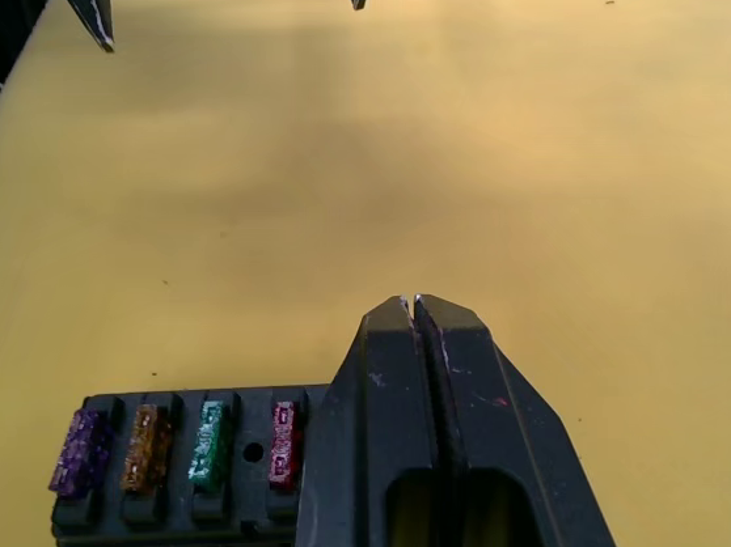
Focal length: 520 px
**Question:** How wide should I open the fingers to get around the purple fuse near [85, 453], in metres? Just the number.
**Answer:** 0.011

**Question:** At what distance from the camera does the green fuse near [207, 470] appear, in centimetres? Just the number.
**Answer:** 11.9

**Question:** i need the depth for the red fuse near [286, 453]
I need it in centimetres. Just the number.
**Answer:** 12.2

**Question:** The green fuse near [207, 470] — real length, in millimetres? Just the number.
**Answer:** 21

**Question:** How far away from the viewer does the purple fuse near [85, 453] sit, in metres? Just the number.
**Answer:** 0.123

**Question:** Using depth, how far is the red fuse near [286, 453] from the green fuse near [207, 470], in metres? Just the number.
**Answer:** 0.018

